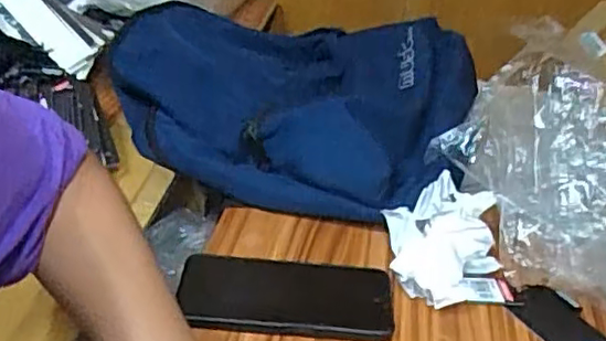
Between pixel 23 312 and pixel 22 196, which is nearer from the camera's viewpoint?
pixel 22 196

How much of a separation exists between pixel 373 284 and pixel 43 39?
19.66 inches

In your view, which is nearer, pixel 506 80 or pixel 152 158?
pixel 506 80

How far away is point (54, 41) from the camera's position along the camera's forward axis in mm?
807

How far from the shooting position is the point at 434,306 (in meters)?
0.55

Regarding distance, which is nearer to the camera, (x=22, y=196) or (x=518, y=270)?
(x=22, y=196)

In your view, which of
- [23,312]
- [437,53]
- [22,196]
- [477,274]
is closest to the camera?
[22,196]

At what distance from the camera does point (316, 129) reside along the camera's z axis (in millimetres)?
674

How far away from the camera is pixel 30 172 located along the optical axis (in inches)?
14.69

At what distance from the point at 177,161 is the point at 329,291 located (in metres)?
0.23

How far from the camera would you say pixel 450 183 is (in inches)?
25.06

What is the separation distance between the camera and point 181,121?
0.70m

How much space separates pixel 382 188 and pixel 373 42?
0.25 metres

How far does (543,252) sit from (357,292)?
0.15m

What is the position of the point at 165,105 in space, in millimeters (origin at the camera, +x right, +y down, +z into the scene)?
(-147, -69, 728)

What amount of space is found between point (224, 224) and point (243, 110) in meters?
0.12

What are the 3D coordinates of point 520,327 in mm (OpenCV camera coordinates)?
(176, 127, 551)

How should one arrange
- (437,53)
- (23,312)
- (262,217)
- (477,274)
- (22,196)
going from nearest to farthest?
(22,196), (23,312), (477,274), (262,217), (437,53)

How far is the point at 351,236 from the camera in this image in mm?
665

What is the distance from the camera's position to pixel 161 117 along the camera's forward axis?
28.18 inches

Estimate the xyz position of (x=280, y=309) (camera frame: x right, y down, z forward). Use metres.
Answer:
(-0.018, 0.112, 0.549)

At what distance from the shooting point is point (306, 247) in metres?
0.68

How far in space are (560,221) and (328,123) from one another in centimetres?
25.3
